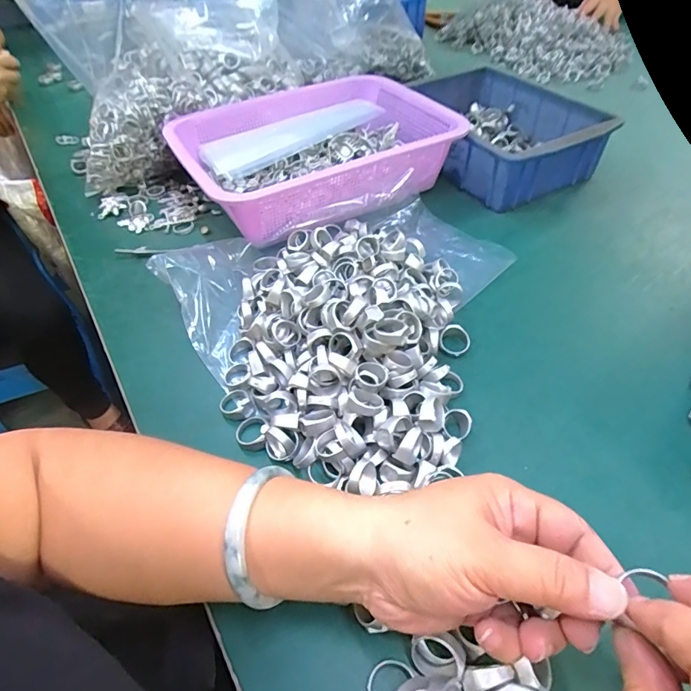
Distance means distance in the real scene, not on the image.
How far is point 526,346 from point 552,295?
0.250 ft

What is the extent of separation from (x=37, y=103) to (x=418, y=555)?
37.35 inches

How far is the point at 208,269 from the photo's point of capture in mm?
425

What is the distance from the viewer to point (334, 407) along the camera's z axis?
0.33 m

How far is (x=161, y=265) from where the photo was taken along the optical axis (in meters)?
0.42

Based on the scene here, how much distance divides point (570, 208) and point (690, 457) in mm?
322

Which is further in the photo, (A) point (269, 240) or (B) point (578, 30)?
(B) point (578, 30)

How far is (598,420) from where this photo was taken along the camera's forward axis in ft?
1.11

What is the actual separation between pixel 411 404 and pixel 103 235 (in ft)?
1.36

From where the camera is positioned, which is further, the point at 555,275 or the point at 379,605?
the point at 555,275

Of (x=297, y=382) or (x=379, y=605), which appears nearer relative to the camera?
(x=379, y=605)

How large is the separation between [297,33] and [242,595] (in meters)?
0.88

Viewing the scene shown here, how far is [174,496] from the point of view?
23.4 centimetres

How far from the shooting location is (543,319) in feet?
1.35

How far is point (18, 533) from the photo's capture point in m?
0.22

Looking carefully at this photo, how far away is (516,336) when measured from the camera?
1.312 feet

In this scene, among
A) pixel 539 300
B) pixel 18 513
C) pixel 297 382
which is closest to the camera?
pixel 18 513

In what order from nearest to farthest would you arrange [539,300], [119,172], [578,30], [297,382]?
1. [297,382]
2. [539,300]
3. [119,172]
4. [578,30]

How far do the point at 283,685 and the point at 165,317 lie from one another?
30.9 cm

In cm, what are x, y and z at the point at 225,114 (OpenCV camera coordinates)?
(-14.9, -28.6, 55.8)

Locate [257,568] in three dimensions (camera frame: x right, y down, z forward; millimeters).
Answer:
(-42, 107, 216)

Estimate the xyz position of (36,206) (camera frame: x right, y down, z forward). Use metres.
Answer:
(-0.546, -0.246, 0.798)

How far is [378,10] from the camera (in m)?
0.75
